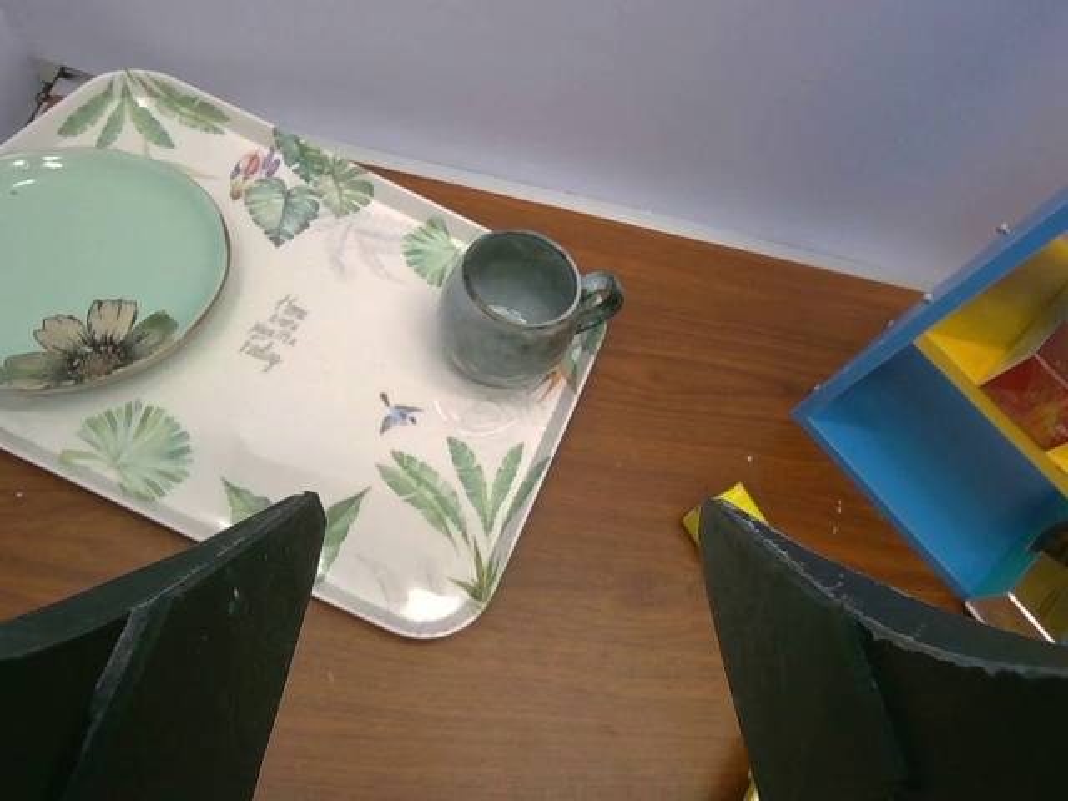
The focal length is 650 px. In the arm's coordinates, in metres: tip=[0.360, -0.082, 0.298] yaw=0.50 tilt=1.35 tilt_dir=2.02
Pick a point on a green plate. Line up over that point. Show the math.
Green plate: at (112, 241)
Where the gripper would land: (419, 670)
Gap right in the image ≈ -0.236 m
Gap up in the image ≈ 0.266 m
Image right, in the arm's axes = (cos(yaw), sin(yaw)) = (cos(0.50), sin(0.50)) = (0.878, 0.479)
Image up, in the arm's axes = (-sin(yaw), cos(yaw)) = (-0.479, 0.878)
Move = gap right · image right + gap up · image up = -0.236 · (0.878, 0.479) + 0.266 · (-0.479, 0.878) = (-0.335, 0.121) m
Target = tip + move = (0.360, -0.082) + (-0.335, 0.121) = (0.025, 0.039) m
Length of the move = √((-0.335)² + 0.121²) = 0.356 m
Already lined up (within 0.02 m)? 0.356 ≥ 0.02, so no
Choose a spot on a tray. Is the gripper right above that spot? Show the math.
Tray: at (312, 382)
Where the gripper would land: (419, 670)
Gap right in the image ≈ -0.090 m
Gap up in the image ≈ 0.180 m
Image right, in the arm's axes = (cos(yaw), sin(yaw)) = (cos(0.50), sin(0.50)) = (0.878, 0.479)
Image up, in the arm's axes = (-sin(yaw), cos(yaw)) = (-0.479, 0.878)
Move = gap right · image right + gap up · image up = -0.090 · (0.878, 0.479) + 0.180 · (-0.479, 0.878) = (-0.165, 0.115) m
Target = tip + move = (0.360, -0.082) + (-0.165, 0.115) = (0.195, 0.033) m
Length of the move = √((-0.165)² + 0.115²) = 0.201 m
Lined up (within 0.02 m)? 0.201 ≥ 0.02, so no
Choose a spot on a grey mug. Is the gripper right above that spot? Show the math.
Grey mug: at (518, 301)
Where the gripper would land: (419, 670)
Gap right in the image ≈ 0.043 m
Gap up in the image ≈ 0.237 m
Image right, in the arm's axes = (cos(yaw), sin(yaw)) = (cos(0.50), sin(0.50)) = (0.878, 0.479)
Image up, in the arm's axes = (-sin(yaw), cos(yaw)) = (-0.479, 0.878)
Move = gap right · image right + gap up · image up = 0.043 · (0.878, 0.479) + 0.237 · (-0.479, 0.878) = (-0.076, 0.229) m
Target = tip + move = (0.360, -0.082) + (-0.076, 0.229) = (0.284, 0.147) m
Length of the move = √((-0.076)² + 0.229²) = 0.241 m
Lined up (within 0.02 m)? 0.241 ≥ 0.02, so no
